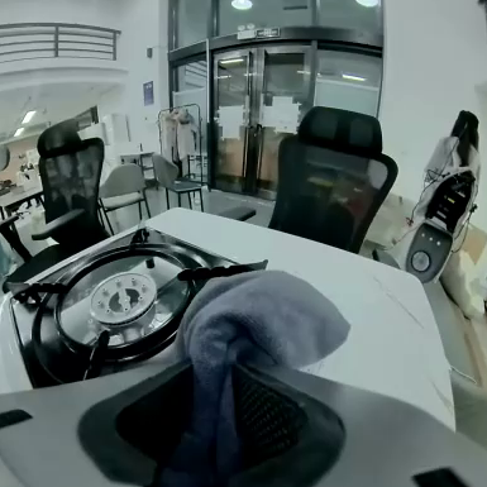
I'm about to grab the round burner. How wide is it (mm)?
67 millimeters
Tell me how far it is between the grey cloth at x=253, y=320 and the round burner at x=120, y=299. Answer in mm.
134 millimeters
